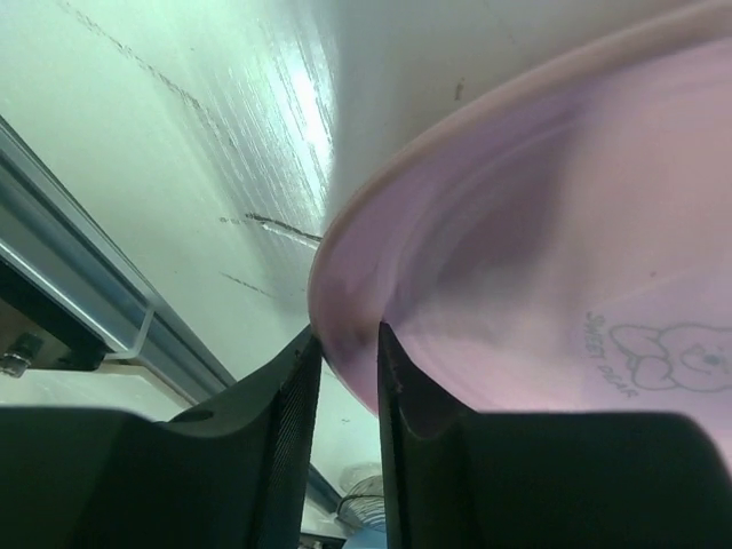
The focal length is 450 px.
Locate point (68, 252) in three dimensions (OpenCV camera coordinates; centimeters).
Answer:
(-11.4, -1.0, 17.0)

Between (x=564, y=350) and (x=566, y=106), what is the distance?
0.287 feet

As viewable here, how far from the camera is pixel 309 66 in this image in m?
0.087

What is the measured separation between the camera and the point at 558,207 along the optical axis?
0.102 metres

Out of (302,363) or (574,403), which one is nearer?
(302,363)

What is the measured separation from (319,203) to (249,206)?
20 millimetres

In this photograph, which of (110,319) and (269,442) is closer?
(269,442)

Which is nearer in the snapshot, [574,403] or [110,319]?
[574,403]

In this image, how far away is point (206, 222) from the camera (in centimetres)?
12.8

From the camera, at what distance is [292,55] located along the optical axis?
0.085 metres

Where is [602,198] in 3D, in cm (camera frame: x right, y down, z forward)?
(5.2, -1.8, 9.9)

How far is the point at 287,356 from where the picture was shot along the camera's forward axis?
0.358 ft

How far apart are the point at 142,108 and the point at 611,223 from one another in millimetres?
111

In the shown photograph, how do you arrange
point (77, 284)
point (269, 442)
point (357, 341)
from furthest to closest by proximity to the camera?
point (77, 284) > point (357, 341) > point (269, 442)

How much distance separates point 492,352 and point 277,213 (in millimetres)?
85

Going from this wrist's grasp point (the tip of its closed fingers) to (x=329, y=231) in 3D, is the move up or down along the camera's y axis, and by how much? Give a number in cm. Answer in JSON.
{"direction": "up", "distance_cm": 2.9}

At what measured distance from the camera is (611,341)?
0.138 metres

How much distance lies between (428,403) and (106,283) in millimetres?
162

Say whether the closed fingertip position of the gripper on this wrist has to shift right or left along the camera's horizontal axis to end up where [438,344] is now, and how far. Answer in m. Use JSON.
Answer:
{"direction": "right", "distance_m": 0.031}

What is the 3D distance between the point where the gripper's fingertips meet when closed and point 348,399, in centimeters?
7.6

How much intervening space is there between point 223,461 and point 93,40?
8.8 cm

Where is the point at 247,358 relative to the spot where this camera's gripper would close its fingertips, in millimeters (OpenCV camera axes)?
(-45, 18, 46)

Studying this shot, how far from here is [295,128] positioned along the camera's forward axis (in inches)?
3.88

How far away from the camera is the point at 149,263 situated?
149mm

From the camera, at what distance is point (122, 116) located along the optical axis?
0.338ft

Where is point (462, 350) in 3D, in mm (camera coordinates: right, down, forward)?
(33, 24, 153)

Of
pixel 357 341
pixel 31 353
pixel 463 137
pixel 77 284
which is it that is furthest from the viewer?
pixel 31 353
